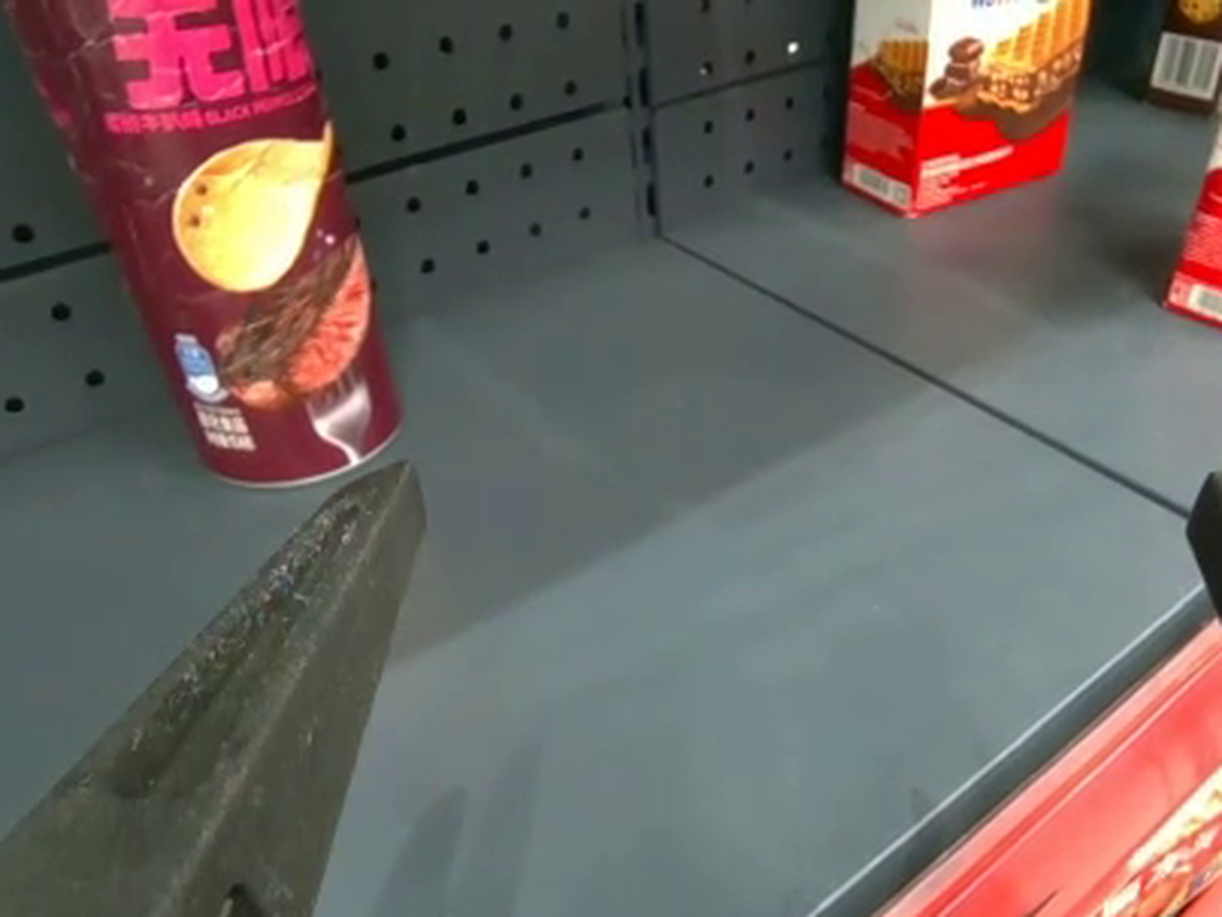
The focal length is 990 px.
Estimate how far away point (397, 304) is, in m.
0.355
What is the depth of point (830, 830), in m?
0.218
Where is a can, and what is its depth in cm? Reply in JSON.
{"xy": [173, 77], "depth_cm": 23.4}
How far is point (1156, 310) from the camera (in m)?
0.390
